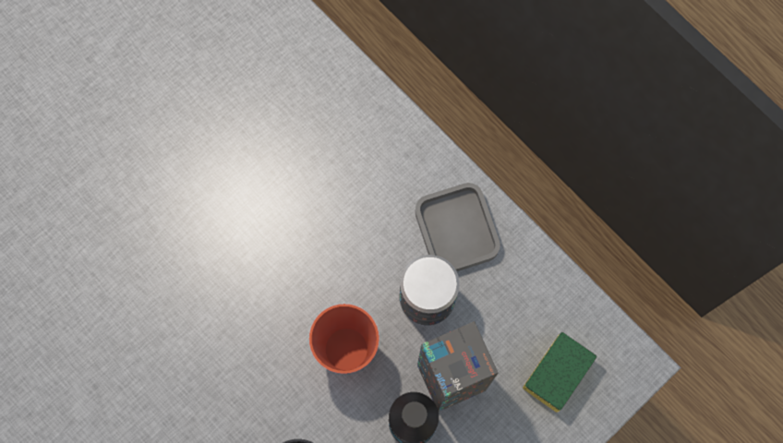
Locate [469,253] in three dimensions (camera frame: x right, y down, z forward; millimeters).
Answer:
(104, 43, 1776)

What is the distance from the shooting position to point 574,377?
170.5 centimetres

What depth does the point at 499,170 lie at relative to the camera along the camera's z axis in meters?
2.555

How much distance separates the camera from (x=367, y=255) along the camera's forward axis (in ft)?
5.832

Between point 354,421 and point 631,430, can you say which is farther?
point 631,430

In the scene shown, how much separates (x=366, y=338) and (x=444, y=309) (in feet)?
0.437

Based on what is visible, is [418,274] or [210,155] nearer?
[418,274]

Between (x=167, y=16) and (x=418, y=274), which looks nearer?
(x=418, y=274)

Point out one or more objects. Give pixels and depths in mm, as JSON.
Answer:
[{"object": "cup", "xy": [343, 338], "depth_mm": 1748}, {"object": "sponge", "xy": [560, 372], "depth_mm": 1706}]

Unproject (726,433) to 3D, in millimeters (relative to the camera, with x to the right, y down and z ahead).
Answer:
(614, 389, 2443)

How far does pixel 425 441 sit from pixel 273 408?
0.206m

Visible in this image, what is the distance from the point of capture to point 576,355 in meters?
1.711

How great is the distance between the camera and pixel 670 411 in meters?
2.452

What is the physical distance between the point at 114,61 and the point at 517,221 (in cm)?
59.8

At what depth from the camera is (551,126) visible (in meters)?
2.364

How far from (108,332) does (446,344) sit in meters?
0.483

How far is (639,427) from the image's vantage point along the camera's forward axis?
8.020 ft

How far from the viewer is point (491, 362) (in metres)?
1.541
